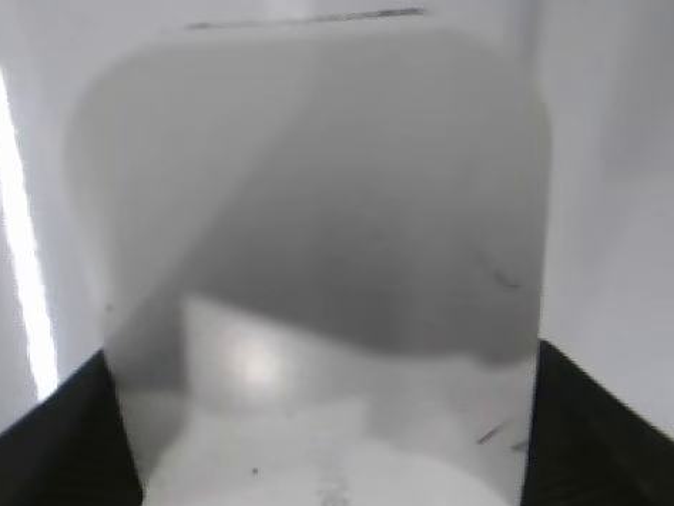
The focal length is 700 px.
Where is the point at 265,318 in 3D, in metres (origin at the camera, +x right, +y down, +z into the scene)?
(-0.010, 0.010, 0.103)

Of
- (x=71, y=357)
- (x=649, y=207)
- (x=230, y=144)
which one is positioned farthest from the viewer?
(x=71, y=357)

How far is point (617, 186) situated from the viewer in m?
0.211

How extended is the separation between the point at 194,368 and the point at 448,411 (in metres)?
0.039

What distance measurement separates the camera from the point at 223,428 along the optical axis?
0.110 meters

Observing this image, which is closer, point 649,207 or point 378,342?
point 378,342

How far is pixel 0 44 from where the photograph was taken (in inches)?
8.72

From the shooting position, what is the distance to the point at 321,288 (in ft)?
0.331

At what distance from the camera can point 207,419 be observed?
109 mm

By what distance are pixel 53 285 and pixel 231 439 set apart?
162 mm

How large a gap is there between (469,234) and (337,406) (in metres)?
0.034

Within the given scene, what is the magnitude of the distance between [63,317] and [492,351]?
19.2 centimetres

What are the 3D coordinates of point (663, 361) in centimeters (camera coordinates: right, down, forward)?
(10.5, 3.5, 22.9)

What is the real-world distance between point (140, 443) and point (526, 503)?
0.061 metres

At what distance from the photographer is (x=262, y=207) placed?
97 millimetres

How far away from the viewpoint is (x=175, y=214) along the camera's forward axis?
0.318ft

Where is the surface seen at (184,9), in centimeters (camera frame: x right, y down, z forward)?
(-4.6, -7.3, 21.0)

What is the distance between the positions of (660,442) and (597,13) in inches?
5.70

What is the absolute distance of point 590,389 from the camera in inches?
3.87

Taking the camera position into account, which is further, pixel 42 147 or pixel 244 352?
pixel 42 147

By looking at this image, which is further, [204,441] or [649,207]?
[649,207]

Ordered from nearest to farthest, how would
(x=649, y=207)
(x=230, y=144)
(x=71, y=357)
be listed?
(x=230, y=144)
(x=649, y=207)
(x=71, y=357)

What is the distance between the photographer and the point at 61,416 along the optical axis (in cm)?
9.0
